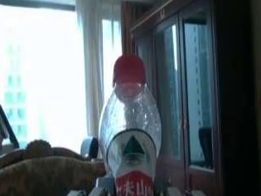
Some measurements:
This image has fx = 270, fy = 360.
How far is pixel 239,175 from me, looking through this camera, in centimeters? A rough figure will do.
224 centimeters.

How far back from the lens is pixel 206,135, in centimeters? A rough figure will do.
235 centimeters.

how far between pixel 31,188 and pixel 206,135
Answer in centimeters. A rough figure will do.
154 centimeters.

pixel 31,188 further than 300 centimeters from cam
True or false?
False.

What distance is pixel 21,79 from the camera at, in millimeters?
3256 millimeters.

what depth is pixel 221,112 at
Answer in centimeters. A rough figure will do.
220 centimeters.

